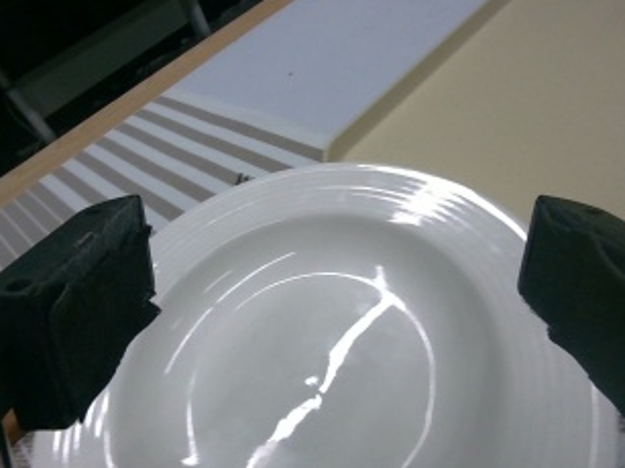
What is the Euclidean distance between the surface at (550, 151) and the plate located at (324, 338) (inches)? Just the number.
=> 6.5
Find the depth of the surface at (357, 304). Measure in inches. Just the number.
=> 8.1
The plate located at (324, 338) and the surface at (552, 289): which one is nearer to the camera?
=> surface at (552, 289)
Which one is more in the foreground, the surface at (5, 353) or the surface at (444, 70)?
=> surface at (5, 353)
